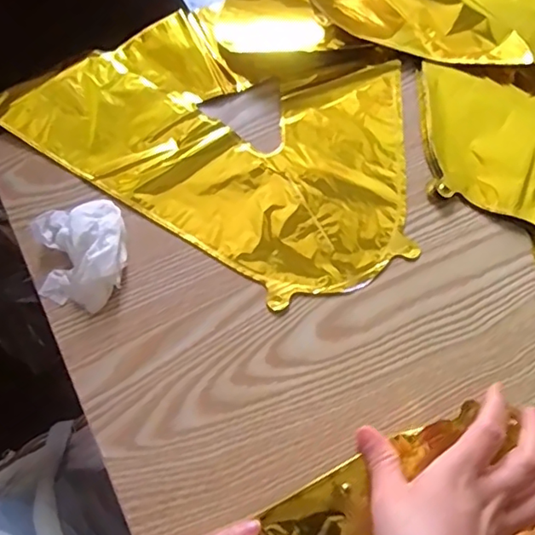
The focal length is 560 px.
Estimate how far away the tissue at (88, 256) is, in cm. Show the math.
Endpoints: (92, 200), (92, 314)
True size ≈ 7.9 cm
Apparent size = 314 - 200 = 114 px
Depth = focal length · true size / apparent size = 560 · 7.9 / 114 = 38.8 cm
